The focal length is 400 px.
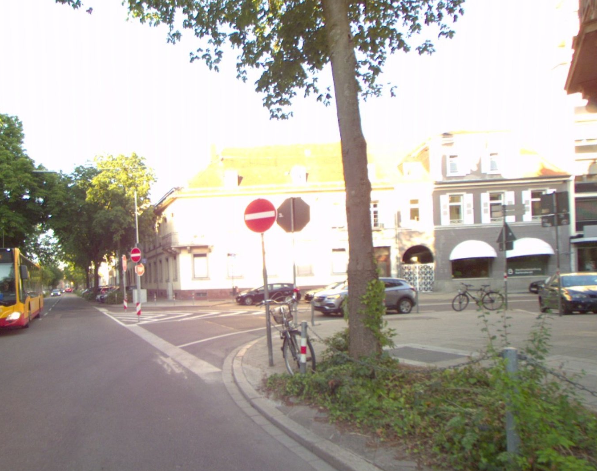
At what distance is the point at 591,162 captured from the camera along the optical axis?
3753 centimetres

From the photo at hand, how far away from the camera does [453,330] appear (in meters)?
11.1

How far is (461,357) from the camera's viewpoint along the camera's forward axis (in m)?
7.57

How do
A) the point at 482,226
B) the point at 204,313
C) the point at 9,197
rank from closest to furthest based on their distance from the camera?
the point at 204,313 < the point at 9,197 < the point at 482,226

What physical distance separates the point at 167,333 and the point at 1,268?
580 cm

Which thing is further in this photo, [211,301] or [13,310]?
[211,301]

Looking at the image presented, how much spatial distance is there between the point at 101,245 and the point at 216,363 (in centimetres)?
3850

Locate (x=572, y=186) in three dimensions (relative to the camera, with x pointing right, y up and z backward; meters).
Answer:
(19.23, 3.21, -36.60)

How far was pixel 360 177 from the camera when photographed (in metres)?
5.38

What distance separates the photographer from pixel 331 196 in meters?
33.5

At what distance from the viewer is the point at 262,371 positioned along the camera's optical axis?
6787mm

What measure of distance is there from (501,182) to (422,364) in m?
31.2

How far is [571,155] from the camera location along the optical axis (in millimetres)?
36844

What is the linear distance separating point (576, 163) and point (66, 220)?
3894 cm

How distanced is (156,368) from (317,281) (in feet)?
84.6

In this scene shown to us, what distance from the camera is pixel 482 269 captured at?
3699 centimetres

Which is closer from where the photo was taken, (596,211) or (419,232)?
(419,232)

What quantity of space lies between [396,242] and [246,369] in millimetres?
28089

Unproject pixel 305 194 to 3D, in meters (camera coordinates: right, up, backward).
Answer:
(0.10, 3.08, -33.17)

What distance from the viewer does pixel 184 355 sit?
8.50 m

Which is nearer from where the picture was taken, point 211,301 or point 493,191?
point 211,301

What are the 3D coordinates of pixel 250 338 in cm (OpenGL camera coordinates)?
(-145, -296, -1141)

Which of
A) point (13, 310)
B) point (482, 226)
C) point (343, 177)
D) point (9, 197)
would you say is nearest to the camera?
point (343, 177)
